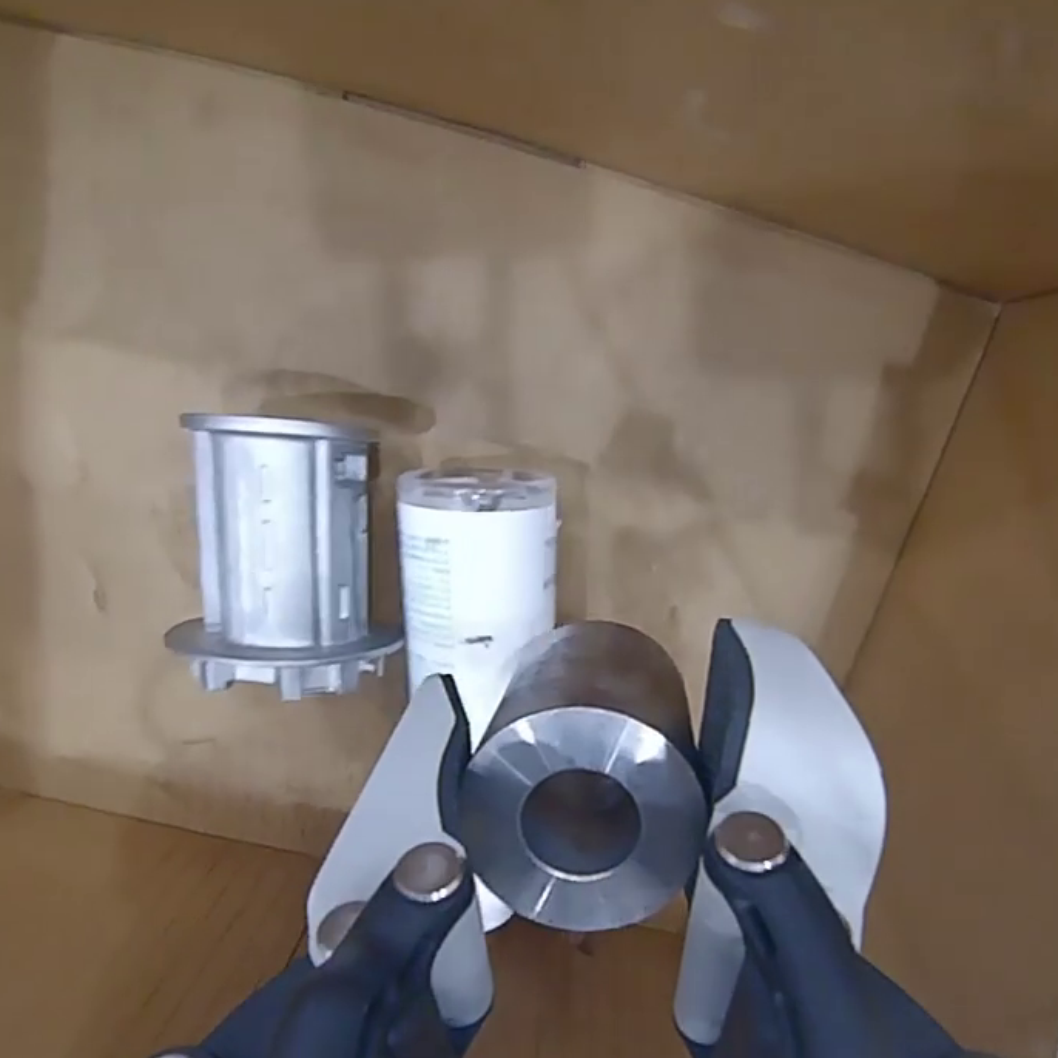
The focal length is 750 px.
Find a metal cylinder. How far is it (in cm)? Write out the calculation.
Position in the image: (281, 492)
Edges: (279, 691), (298, 420)
Apparent span = √((298 - 279)² + (691 - 420)²) = 272 px
True span ≈ 6.0 cm
Depth = focal length × true span / apparent span = 750 × 6.0 / 272 = 16.5 cm
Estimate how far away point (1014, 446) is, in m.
0.178
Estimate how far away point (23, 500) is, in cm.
19.9
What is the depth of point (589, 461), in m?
0.203
